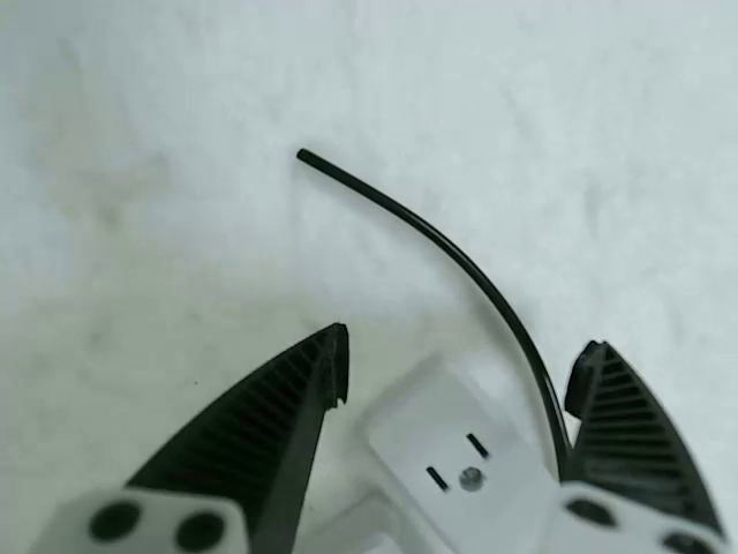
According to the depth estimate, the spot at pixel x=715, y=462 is 14.1 cm from the camera.
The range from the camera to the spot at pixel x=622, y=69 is 14.1 cm.
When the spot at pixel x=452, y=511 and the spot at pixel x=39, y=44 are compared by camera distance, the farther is the spot at pixel x=39, y=44.
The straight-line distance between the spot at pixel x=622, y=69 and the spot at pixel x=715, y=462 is 10.9 cm.
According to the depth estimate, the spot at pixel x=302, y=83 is 14.6 cm from the camera.
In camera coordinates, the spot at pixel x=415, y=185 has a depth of 14.4 cm.
